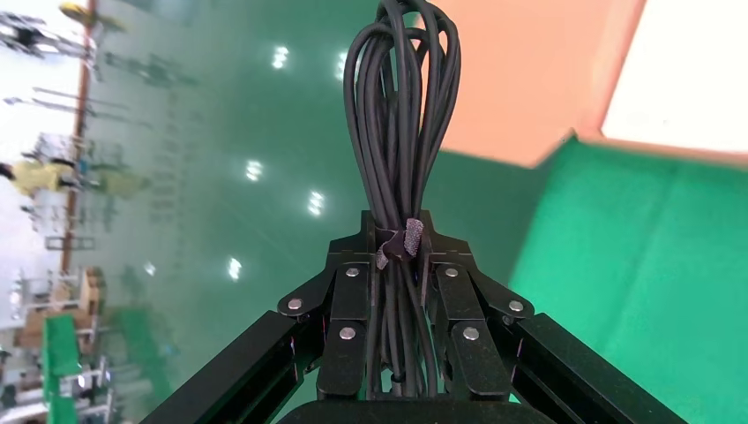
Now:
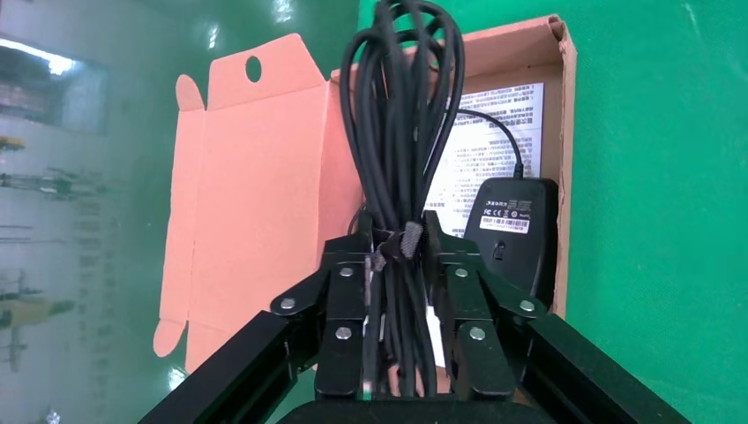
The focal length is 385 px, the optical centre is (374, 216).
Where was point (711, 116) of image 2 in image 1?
out of view
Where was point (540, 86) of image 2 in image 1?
out of view
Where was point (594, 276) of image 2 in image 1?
out of view
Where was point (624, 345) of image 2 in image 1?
out of view
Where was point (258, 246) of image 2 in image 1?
[532, 30]
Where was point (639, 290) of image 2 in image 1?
out of view
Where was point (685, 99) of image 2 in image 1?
out of view
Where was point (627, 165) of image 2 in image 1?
out of view
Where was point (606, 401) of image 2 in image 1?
on the gripper
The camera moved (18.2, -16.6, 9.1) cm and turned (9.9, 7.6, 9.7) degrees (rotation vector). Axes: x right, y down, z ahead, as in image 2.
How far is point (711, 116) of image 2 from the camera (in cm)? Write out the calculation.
In image 1: out of view, so can't triangulate
Estimated depth ~ 20.0 cm
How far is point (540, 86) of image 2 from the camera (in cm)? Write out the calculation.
In image 1: out of view, so can't triangulate
Estimated depth ~ 24.9 cm
